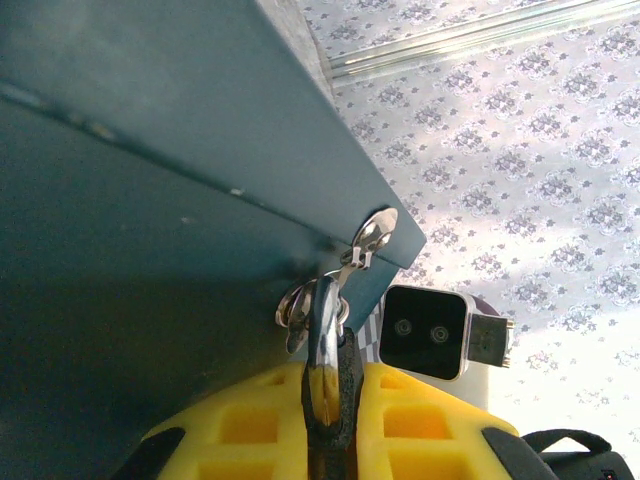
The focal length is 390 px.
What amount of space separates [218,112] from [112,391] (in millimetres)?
49

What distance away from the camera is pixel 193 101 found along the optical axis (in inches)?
1.85

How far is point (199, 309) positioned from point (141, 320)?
11mm

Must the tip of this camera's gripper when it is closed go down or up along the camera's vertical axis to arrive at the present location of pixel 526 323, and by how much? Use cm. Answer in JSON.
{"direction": "down", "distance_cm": 10.6}

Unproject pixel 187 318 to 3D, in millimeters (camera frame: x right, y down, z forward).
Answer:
(-24, 14, 69)

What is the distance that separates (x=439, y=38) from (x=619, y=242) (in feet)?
1.560

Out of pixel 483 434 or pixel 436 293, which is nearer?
pixel 483 434

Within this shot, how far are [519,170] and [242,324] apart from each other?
72.2 cm

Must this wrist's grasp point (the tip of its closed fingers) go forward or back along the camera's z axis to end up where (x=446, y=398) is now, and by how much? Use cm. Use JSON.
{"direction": "back", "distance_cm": 2.0}

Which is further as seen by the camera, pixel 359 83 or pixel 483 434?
pixel 359 83

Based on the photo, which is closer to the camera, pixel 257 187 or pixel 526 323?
pixel 257 187

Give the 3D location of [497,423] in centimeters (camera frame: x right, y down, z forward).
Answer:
(2.9, 3.0, 6.4)

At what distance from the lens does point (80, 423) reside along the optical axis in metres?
0.062

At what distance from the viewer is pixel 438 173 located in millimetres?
734

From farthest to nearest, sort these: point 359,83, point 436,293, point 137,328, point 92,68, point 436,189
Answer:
1. point 359,83
2. point 436,189
3. point 436,293
4. point 137,328
5. point 92,68

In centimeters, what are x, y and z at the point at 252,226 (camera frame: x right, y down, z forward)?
(-1.3, -0.2, 6.9)

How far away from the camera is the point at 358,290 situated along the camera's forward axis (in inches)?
5.28

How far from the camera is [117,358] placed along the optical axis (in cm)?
6.1

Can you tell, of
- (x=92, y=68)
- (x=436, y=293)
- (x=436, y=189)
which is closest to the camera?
(x=92, y=68)

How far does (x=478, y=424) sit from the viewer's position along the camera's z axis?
6.4 cm

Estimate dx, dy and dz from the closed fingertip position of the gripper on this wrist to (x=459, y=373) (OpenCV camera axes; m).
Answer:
(0.063, 0.028, 0.093)

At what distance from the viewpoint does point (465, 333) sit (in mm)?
186

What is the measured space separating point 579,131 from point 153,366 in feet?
2.589

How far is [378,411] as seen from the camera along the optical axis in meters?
0.069

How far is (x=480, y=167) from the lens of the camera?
28.01 inches

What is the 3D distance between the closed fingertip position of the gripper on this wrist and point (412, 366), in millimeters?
114

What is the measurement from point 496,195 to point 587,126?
187mm
